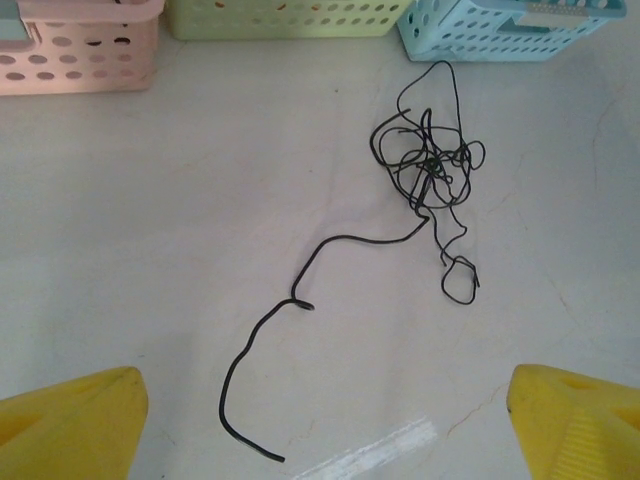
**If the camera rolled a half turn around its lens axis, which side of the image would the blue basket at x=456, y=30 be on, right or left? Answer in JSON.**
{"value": "left"}

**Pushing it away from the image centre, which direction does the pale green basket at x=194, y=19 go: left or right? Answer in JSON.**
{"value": "left"}

